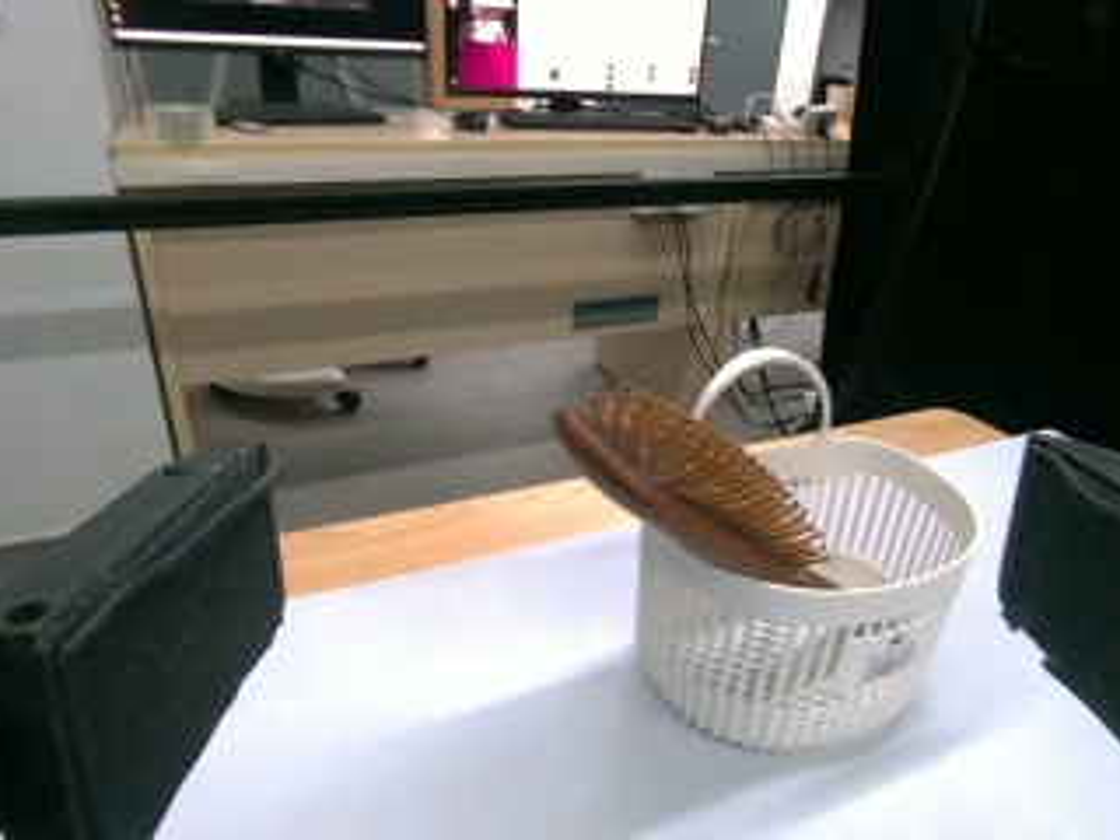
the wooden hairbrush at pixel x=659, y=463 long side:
11.1 cm
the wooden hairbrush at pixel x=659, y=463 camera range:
27.6 cm
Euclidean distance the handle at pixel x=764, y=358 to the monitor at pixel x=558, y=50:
152.7 cm
